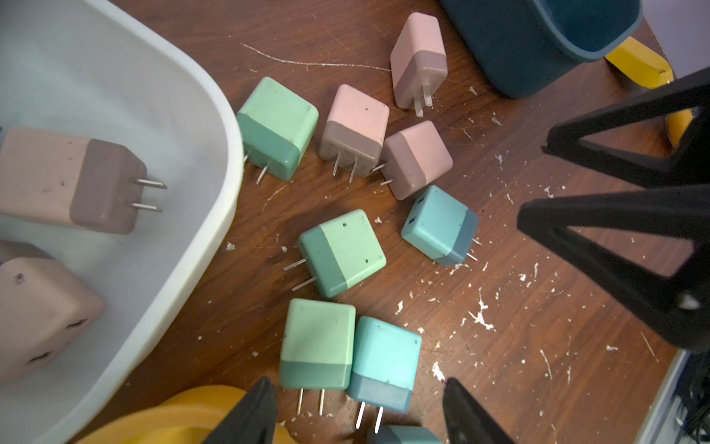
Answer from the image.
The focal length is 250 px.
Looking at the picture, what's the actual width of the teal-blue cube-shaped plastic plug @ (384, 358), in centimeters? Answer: 4.2 cm
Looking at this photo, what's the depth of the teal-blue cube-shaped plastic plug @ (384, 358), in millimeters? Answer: 152 mm
